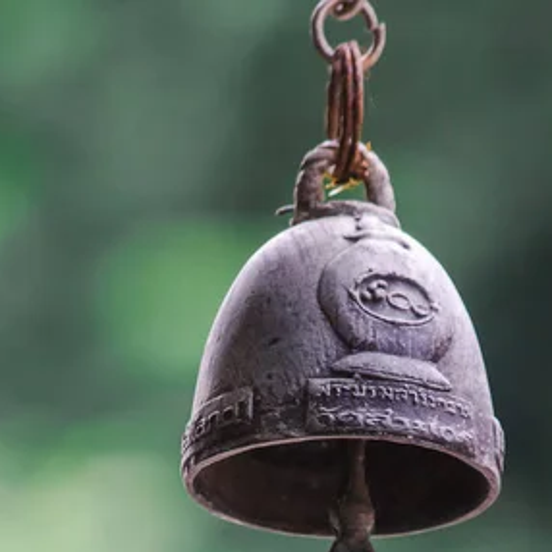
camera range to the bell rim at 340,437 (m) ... 0.57
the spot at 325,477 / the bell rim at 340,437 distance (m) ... 0.07
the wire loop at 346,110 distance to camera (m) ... 0.59
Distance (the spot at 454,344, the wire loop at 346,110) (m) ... 0.05
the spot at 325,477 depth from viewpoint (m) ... 0.64
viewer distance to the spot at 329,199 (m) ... 0.62
